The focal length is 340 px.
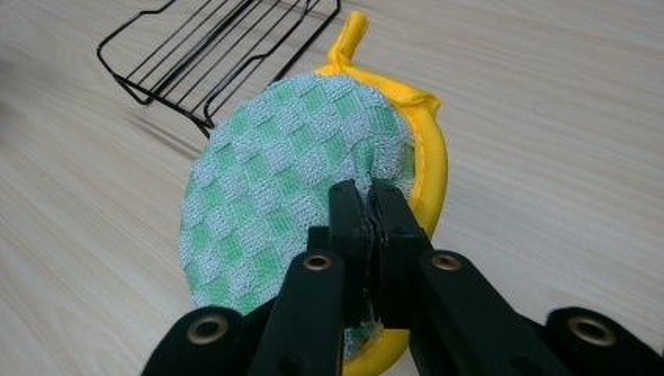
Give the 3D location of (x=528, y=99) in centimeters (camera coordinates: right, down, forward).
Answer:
(15.6, -7.0, 26.8)

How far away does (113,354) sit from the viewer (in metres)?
0.23

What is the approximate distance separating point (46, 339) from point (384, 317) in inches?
11.28

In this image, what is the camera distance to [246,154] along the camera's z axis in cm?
14.0

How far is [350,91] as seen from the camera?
0.12 m

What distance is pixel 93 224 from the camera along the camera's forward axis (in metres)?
0.28

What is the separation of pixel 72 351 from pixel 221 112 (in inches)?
8.51

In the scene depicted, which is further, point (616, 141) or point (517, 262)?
point (616, 141)

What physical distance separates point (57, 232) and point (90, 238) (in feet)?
0.12

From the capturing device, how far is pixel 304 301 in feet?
0.20

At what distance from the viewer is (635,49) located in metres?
0.27

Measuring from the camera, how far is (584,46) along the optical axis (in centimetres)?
28.2

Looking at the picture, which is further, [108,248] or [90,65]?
[90,65]

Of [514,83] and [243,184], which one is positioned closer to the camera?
[243,184]

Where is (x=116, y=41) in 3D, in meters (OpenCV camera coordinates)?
(-0.251, -0.171, 0.395)

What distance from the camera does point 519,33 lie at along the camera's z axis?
30.0 cm

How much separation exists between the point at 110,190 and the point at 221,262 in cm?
22.8

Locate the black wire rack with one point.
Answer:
(223,43)
